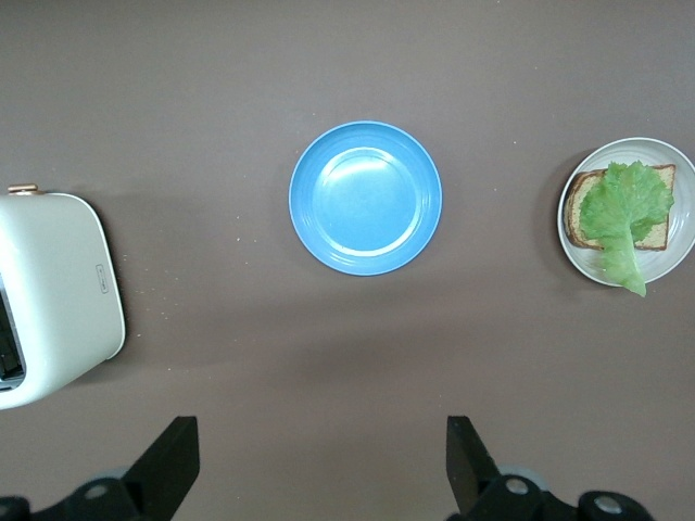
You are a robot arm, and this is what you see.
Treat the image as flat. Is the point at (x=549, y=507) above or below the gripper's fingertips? below
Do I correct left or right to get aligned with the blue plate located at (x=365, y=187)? right
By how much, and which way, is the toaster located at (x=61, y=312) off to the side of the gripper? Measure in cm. left: 30.5
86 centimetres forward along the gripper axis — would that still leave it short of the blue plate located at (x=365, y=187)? no
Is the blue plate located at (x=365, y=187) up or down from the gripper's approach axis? up
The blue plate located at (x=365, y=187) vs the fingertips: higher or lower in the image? higher
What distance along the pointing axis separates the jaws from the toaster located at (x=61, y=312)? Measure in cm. 28.8
